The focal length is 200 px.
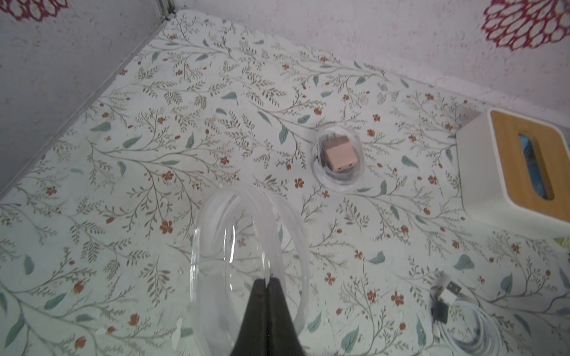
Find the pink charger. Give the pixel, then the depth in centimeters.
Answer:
(339, 156), 31.1 centimeters

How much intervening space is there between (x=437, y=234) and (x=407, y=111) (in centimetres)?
22.9

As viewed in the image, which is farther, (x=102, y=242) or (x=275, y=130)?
(x=275, y=130)

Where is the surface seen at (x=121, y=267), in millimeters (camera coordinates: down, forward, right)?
(109, 255, -191)

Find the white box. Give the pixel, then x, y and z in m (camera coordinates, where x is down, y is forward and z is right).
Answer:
[481, 172], at (-0.006, 0.311, 0.330)

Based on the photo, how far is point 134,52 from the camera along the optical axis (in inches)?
16.40

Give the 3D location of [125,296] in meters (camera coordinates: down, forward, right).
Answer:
(0.138, 0.243, -0.177)

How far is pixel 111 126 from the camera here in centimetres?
33.7

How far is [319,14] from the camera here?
43.2 cm

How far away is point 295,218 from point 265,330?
0.228m

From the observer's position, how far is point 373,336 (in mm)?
244

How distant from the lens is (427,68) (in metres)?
0.447

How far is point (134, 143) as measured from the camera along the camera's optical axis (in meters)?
0.327

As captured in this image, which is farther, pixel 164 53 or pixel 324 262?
pixel 164 53

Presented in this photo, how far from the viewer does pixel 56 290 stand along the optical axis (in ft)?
0.789

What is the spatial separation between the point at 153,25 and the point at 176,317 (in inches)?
24.14

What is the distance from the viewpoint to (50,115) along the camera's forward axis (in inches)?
14.17

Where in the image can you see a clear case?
(240, 234)

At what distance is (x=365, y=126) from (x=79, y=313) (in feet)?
1.609

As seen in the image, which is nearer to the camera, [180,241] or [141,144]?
[180,241]
